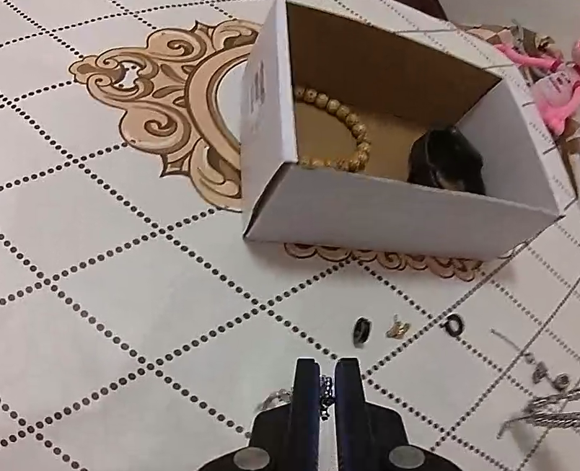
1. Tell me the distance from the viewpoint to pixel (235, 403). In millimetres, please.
192
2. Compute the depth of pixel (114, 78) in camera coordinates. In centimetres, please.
25.0
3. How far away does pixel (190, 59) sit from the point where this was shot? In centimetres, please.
27.8
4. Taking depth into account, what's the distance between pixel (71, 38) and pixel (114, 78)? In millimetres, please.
52
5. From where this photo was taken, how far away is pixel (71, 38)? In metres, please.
0.252
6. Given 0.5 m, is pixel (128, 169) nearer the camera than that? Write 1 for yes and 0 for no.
1
